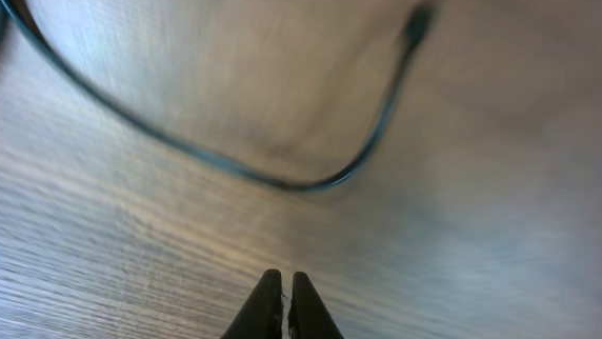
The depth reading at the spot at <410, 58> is 14 cm.
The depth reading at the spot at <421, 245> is 15 cm.
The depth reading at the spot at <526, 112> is 16 cm.
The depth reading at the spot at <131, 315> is 13 cm.
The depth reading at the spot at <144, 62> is 12 cm.
